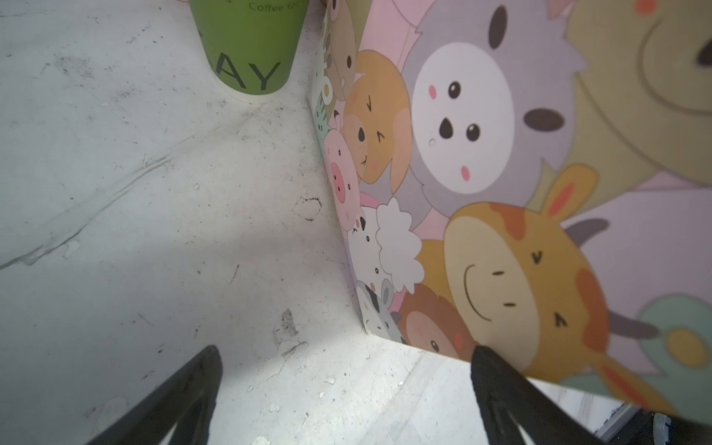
- claw alignment to the white cartoon-animal paper bag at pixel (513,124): right: 4.8 cm and up: 7.8 cm
- the white cartoon-animal paper bag forward separation from fingertips along the tool axis: 1.3 cm
